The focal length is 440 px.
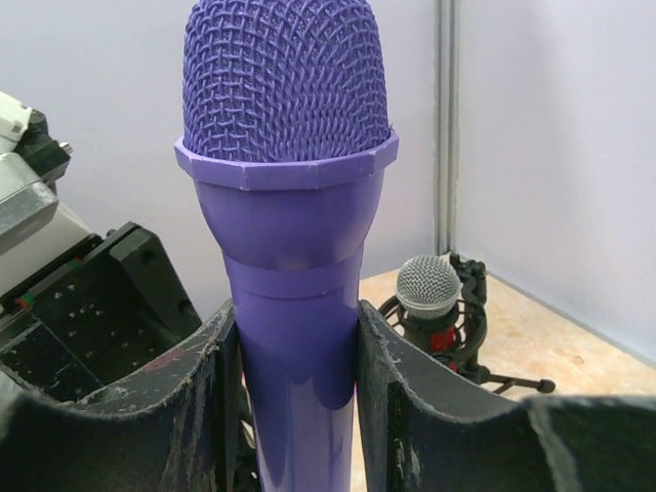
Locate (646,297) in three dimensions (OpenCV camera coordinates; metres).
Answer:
(0.408, 0.066, 0.575)

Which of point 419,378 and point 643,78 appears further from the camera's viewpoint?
point 643,78

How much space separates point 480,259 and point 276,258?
82.1 cm

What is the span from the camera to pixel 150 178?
664mm

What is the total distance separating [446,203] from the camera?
34.92 inches

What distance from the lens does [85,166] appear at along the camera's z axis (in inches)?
24.45

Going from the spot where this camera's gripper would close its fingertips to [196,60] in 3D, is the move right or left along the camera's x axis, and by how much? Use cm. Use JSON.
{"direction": "left", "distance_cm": 1.7}

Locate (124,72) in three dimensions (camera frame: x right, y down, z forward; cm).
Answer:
(-28.1, -24.0, 60.1)

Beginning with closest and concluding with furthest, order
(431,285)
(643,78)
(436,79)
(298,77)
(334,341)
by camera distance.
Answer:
(298,77) → (334,341) → (431,285) → (643,78) → (436,79)

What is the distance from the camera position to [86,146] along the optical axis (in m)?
0.613

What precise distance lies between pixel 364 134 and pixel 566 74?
2.076ft

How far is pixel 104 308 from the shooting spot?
19.8 cm

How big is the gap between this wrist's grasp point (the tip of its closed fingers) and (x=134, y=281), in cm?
9.3

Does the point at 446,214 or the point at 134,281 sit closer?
the point at 134,281

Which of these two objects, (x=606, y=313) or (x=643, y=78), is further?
(x=606, y=313)

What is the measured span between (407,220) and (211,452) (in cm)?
82.8

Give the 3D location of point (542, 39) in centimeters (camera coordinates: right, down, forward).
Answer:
(29.7, -28.6, 61.9)

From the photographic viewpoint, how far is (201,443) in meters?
0.079

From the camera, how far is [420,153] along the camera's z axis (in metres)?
0.845

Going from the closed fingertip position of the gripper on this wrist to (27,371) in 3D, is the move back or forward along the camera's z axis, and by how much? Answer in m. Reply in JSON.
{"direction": "forward", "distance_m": 0.020}

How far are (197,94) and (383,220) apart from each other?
793 mm

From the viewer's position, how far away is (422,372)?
0.089m

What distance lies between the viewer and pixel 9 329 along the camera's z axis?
0.172 m

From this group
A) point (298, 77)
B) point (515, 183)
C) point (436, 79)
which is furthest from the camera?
point (436, 79)

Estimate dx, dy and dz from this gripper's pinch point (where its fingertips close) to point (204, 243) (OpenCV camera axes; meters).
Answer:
(-0.198, -0.026, 0.586)

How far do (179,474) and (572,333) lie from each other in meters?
0.675

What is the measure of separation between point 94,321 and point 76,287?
18 millimetres
